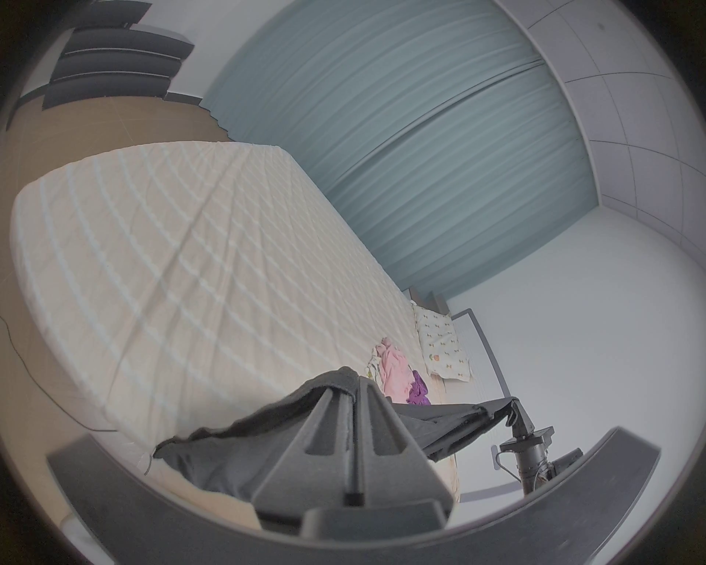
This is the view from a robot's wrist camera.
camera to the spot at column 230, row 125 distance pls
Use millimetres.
~1300 millimetres
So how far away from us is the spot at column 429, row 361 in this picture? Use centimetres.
~116.5 centimetres
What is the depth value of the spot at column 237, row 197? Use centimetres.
~55.8 centimetres
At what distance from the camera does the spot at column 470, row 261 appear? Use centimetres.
~171.9 centimetres
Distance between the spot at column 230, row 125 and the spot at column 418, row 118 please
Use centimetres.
~169.6 centimetres
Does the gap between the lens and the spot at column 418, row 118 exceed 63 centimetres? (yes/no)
yes
